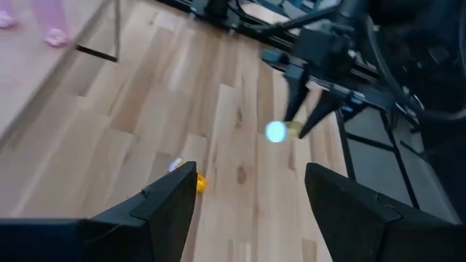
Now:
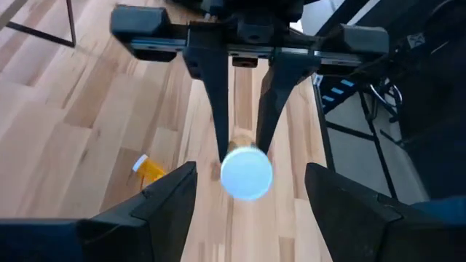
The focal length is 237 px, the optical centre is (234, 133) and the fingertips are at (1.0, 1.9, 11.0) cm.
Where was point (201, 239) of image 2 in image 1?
[229, 237]
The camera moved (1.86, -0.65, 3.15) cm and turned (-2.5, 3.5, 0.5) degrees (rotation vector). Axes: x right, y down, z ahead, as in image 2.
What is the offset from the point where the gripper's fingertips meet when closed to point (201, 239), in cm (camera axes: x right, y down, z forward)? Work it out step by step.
In image 1: (229, 237)
Lens distortion: small
With the camera's turn undone = (229, 237) rotated by (2.5, -3.5, -0.5) degrees = (216, 225)
Disparity in x = 216 - 201 = 15 px
Pixels from centre = 216 - 234 = -18 px
Depth = (focal length · move right - pixels from centre · move ahead) / disparity = (237 · 1.86 - (-18) · 3.15) / 15 = (440.82 - (-56.7)) / 15 = 497.52 / 15 = 33.2 cm
Right of the camera ≈ -4.7 cm
Down from the camera ≈ 15.1 cm
Offset = (right, down, depth) - fingertips = (-4.7, 15.1, 33.2) - (1.0, 1.9, 11.0) = (-5.7, 13.2, 22.2) cm
Would closing now pinch that exact spot? no
